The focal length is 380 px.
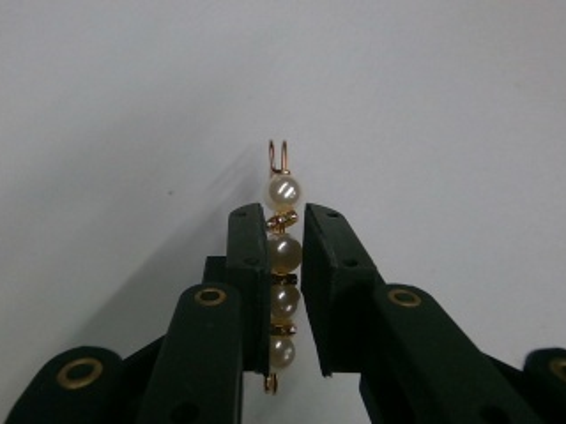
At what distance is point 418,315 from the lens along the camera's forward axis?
0.224ft

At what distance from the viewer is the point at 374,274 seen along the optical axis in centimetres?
7.7

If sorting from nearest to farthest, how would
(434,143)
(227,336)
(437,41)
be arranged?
1. (227,336)
2. (434,143)
3. (437,41)

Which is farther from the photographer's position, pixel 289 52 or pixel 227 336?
pixel 289 52

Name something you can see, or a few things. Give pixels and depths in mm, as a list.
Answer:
- pearl pin [282,257]: 98 mm

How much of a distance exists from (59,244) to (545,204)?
189mm

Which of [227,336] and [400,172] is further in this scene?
[400,172]

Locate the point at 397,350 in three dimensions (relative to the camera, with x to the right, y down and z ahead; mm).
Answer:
(18, 22, 62)

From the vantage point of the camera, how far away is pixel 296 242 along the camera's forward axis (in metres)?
0.100

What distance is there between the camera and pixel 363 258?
0.080 metres

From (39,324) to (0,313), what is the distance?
0.013 metres

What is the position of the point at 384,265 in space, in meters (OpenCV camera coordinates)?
(0.037, 0.020, 0.144)

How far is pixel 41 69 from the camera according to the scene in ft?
0.466

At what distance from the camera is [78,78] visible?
0.144 m

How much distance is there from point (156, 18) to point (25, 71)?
0.058 m

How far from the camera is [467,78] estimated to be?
0.600ft

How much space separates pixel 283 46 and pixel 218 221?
0.086 m

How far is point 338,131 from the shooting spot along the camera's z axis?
16.0 centimetres
